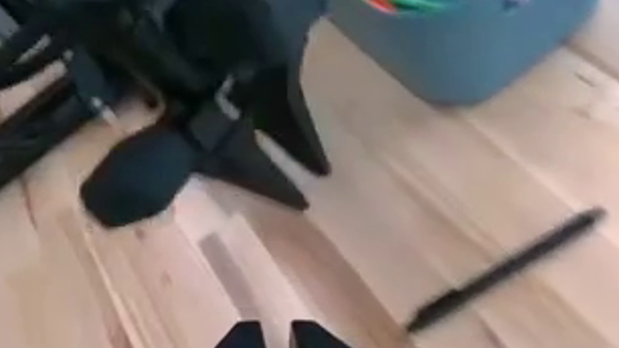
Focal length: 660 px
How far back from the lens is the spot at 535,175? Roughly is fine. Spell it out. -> forty-eight centimetres
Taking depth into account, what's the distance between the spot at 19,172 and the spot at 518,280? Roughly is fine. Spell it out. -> fifty centimetres
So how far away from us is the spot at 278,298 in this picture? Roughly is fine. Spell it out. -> forty-nine centimetres
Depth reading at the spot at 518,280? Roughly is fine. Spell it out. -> forty-four centimetres
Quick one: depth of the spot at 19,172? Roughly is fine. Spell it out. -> sixty-seven centimetres
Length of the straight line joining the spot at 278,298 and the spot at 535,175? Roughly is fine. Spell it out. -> twenty centimetres
